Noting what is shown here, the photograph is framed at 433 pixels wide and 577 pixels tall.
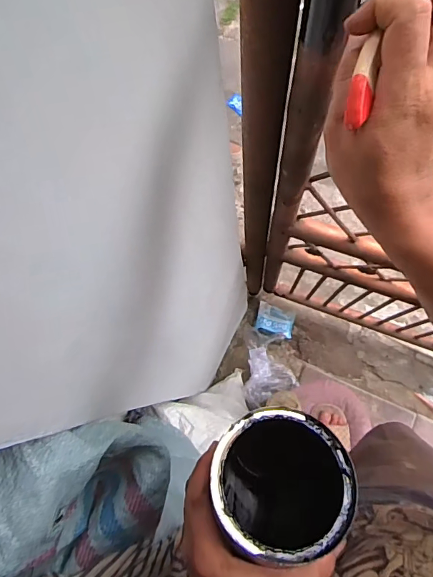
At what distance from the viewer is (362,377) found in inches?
60.72

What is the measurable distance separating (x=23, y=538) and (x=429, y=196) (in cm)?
38.6

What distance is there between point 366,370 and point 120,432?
130.5cm

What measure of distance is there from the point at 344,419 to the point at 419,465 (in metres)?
0.612

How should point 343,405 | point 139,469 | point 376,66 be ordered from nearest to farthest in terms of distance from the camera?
point 376,66
point 139,469
point 343,405

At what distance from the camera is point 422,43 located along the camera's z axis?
0.221 meters

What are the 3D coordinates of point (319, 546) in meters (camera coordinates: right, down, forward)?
(0.066, 0.166, 0.275)

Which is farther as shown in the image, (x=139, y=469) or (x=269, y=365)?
(x=269, y=365)

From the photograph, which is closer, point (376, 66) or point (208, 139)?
point (376, 66)

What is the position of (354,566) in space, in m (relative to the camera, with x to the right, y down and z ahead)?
(0.112, 0.226, 0.347)

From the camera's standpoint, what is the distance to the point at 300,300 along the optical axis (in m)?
1.473

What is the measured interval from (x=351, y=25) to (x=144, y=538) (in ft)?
1.796

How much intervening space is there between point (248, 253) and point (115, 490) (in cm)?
70.5

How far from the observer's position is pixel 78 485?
37.3 cm

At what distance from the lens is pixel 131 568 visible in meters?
0.478

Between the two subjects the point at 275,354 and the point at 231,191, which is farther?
the point at 275,354

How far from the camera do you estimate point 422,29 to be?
0.714ft

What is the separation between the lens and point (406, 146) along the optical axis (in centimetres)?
24.2

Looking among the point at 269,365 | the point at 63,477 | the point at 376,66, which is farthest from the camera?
the point at 269,365

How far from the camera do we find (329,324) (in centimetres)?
156.9

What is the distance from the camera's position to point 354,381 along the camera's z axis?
155.1 centimetres

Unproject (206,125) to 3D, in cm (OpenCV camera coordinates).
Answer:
(-1.0, -15.2, 39.7)

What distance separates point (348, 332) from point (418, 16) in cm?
141.7
